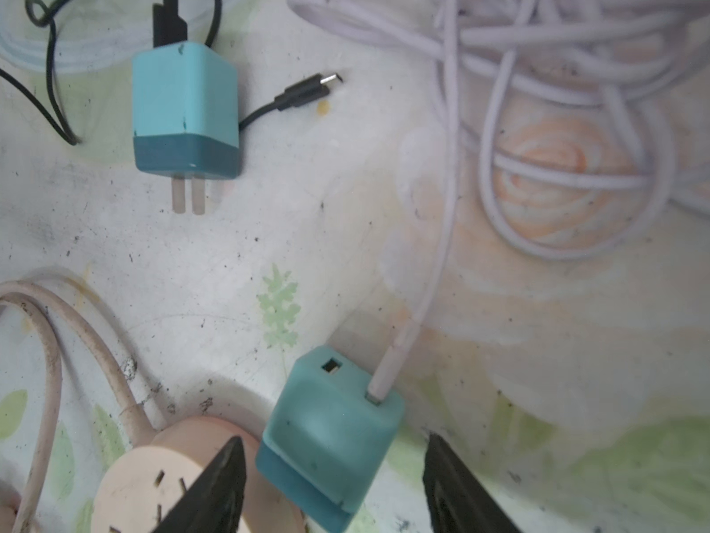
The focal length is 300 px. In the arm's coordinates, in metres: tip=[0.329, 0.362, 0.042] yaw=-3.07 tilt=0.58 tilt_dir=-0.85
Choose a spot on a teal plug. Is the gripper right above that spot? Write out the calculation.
Teal plug: pixel (330, 434)
Where the gripper would land: (342, 440)
Error right in the image: about -0.005 m
Error up in the image: about 0.001 m
Image right, in the arm's axes = (cos(yaw), sin(yaw)) = (cos(-3.07), sin(-3.07)) = (-0.997, -0.072)
Image up, in the arm's axes = (-sin(yaw), cos(yaw)) = (0.072, -0.997)
Move = error right * image right + error up * image up = -0.005 * (-0.997, -0.072) + 0.001 * (0.072, -0.997) = (0.005, -0.001) m
New position = tip + move = (0.329, 0.362) + (0.005, -0.001) = (0.334, 0.361) m
Distance to move = sqrt(0.005^2 + (-0.001)^2) = 0.005 m
Lined up (within 0.02 m)? 0.005 < 0.02, so yes
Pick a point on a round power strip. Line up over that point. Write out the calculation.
Round power strip: pixel (149, 478)
Where the gripper would land: (342, 440)
Error right in the image: about -0.084 m
Error up in the image: about -0.029 m
Image right, in the arm's axes = (cos(yaw), sin(yaw)) = (cos(-3.07), sin(-3.07)) = (-0.997, -0.072)
Image up, in the arm's axes = (-sin(yaw), cos(yaw)) = (0.072, -0.997)
Move = error right * image right + error up * image up = -0.084 * (-0.997, -0.072) + (-0.029) * (0.072, -0.997) = (0.082, 0.035) m
New position = tip + move = (0.329, 0.362) + (0.082, 0.035) = (0.411, 0.397) m
Distance to move = sqrt(0.082^2 + 0.035^2) = 0.089 m
Lined up before the move (within 0.02 m)? 0.089 >= 0.02, so no
